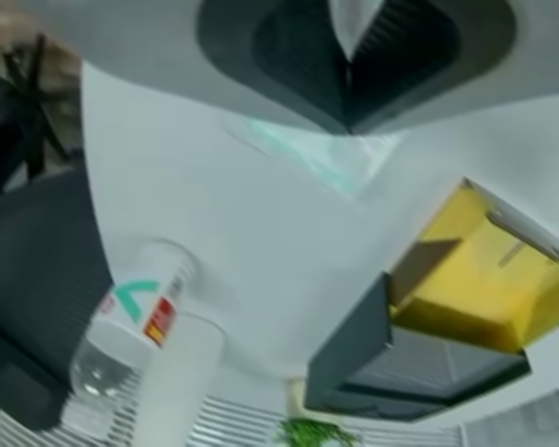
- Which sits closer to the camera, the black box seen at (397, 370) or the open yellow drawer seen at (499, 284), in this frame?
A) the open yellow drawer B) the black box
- A
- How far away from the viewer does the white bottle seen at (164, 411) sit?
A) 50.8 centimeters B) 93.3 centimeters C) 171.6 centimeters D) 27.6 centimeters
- D
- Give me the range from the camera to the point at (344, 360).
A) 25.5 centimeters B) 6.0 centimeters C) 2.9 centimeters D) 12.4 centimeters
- A
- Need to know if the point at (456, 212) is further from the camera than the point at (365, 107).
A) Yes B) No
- A
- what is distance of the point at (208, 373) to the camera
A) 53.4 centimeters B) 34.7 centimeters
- B
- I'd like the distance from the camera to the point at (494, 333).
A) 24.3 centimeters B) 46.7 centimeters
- A
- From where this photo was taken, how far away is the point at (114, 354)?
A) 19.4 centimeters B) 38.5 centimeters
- A
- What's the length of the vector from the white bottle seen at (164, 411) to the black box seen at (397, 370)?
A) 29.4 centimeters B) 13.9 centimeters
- A
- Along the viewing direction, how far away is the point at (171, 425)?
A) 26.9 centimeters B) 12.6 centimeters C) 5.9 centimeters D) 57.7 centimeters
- A
